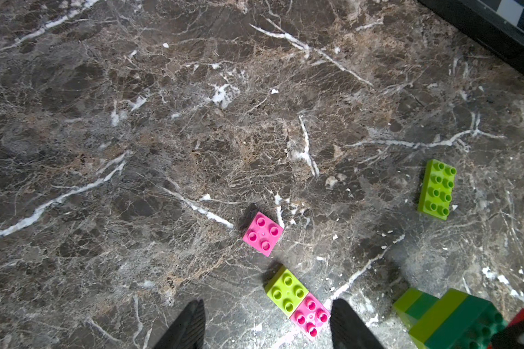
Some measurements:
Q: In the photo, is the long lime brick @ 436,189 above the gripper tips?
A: Yes.
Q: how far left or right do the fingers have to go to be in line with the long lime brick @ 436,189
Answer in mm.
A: 209 millimeters right, approximately.
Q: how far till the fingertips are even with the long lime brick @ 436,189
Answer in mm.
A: 181 millimeters ahead.
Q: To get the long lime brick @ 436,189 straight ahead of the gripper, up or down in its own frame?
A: Go down.
